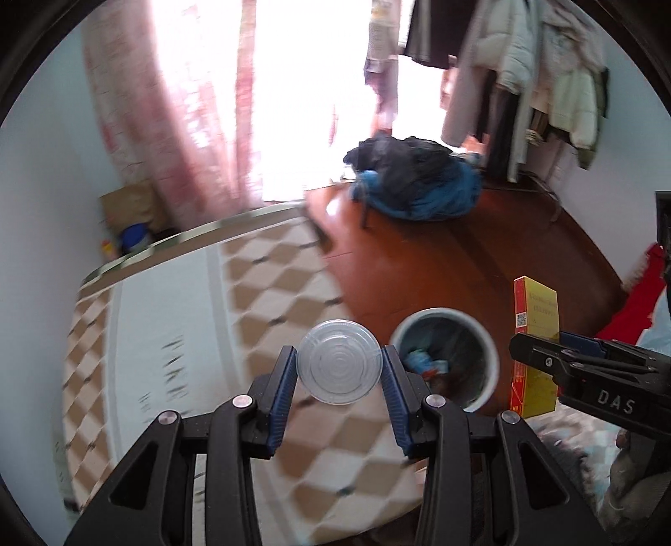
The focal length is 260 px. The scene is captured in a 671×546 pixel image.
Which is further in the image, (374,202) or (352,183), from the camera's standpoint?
(352,183)

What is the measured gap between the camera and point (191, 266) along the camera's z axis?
397 millimetres

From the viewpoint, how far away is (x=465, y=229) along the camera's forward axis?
1.094 m

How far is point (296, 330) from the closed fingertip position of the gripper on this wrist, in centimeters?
21.2

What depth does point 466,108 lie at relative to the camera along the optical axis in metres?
0.721

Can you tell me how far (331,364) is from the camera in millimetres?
119

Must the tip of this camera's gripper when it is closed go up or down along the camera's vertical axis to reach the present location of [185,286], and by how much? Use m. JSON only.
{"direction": "up", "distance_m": 0.031}

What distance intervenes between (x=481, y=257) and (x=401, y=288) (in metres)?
0.428

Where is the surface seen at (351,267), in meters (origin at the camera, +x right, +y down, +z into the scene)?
(0.049, -0.061, 0.952)

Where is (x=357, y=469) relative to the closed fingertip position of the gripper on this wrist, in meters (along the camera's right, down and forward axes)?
(0.022, 0.171, 0.103)

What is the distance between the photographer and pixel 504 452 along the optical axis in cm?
4.8

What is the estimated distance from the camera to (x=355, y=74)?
77.6cm

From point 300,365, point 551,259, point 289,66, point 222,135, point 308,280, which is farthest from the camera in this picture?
point 551,259

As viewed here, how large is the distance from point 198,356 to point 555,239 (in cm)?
171.2

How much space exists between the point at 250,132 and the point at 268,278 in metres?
0.695

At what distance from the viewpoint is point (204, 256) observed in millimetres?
409

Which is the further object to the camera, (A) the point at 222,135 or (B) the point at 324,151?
(B) the point at 324,151

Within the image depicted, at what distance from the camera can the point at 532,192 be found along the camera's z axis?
1383 mm

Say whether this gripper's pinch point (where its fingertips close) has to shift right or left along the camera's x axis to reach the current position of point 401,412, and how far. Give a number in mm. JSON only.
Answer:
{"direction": "right", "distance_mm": 21}

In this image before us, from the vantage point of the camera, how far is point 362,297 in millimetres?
874

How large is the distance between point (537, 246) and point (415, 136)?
856mm

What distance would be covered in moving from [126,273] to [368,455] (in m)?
0.523

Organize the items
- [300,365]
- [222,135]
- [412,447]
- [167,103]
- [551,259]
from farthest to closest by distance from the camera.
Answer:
[551,259]
[222,135]
[167,103]
[300,365]
[412,447]

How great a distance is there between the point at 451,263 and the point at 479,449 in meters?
1.008

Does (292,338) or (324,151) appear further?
(324,151)

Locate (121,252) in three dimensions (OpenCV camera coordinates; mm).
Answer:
(-966, -142, 848)

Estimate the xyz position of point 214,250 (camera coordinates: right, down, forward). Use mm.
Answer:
(-217, -59, 418)
